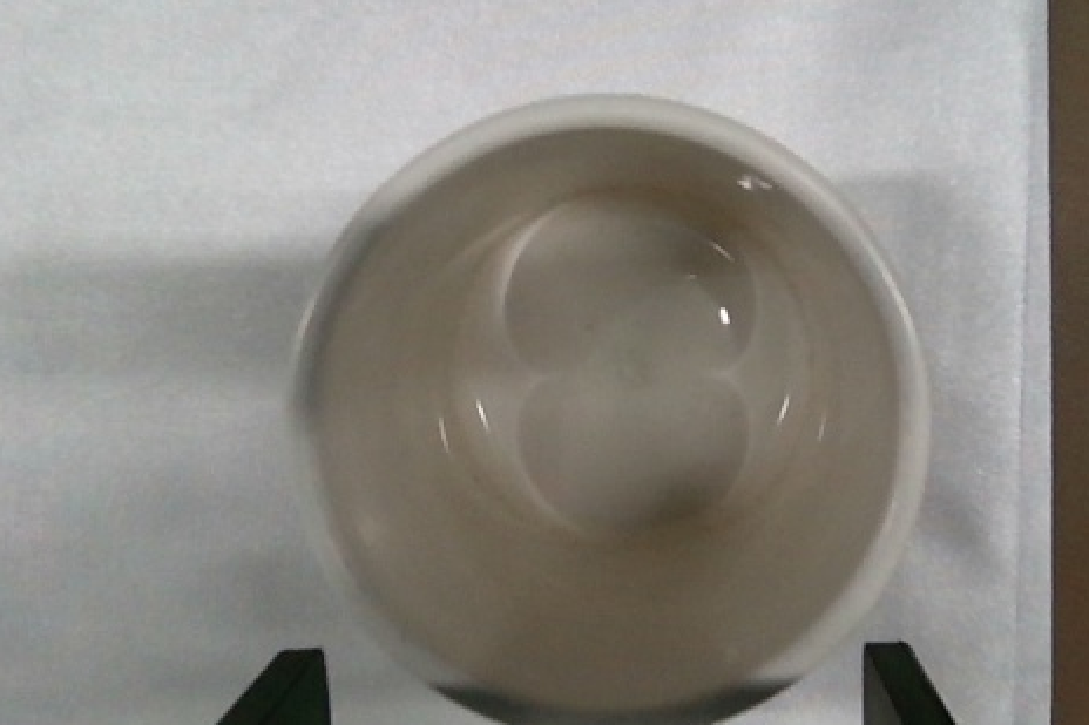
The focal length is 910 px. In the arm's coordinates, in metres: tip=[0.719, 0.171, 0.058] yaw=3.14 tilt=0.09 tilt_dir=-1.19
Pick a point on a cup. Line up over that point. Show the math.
Cup: at (613, 407)
Going straight down, the gripper lands at: (598, 658)
Gap right in the picture ≈ 0.000 m
Gap up in the picture ≈ 0.040 m
Picture right, in the arm's axes = (cos(yaw), sin(yaw)) = (cos(3.14), sin(3.14)) = (-1.000, 0.002)
Picture up, in the arm's axes = (-sin(yaw), cos(yaw)) = (-0.002, -1.000)
Move = gap right × picture right + gap up × picture up = 0.000 × (-1.000, 0.002) + 0.040 × (-0.002, -1.000) = (0.000, -0.040) m
Target = tip + move = (0.719, 0.171) + (0.000, -0.040) = (0.719, 0.131) m
Length of the move = √(0.000² + (-0.040)²) = 0.040 m
Lined up to begin with (within 0.02 m)? 0.040 ≥ 0.02, so no
